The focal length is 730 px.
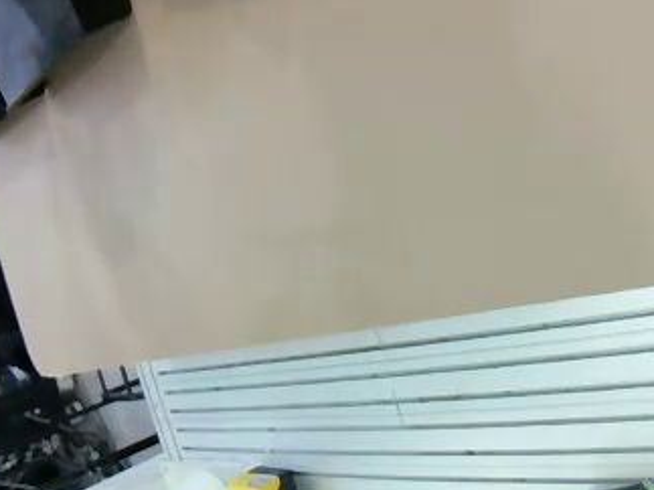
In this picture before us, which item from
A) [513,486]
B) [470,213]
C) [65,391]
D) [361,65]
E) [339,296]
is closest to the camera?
[470,213]

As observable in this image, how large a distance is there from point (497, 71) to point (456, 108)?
39mm

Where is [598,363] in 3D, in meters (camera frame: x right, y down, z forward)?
(0.228, 0.099, 0.583)

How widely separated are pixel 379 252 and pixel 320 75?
14.0 centimetres

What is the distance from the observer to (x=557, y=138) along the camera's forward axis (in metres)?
0.425

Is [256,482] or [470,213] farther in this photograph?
[256,482]

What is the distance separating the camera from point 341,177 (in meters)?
0.553

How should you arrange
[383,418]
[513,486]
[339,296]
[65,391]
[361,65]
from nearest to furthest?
[361,65]
[339,296]
[513,486]
[383,418]
[65,391]

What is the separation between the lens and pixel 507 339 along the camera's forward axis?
64.3cm

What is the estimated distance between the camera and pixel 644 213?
0.396 metres

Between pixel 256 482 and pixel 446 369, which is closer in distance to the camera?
pixel 446 369

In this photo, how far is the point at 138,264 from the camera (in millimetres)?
784

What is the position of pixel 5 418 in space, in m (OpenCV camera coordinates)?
(-1.468, 0.743, 3.030)

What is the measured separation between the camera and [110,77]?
0.748 metres

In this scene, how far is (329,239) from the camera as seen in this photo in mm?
577

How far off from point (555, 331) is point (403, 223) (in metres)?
0.188

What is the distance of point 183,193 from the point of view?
698mm

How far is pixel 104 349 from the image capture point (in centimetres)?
88.8

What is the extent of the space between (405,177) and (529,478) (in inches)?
13.27

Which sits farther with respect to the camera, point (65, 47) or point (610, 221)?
point (65, 47)

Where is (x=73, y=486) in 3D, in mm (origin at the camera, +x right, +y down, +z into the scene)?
(-1364, 1238, 3574)

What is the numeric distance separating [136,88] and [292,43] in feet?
0.751

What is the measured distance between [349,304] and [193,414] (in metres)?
0.550
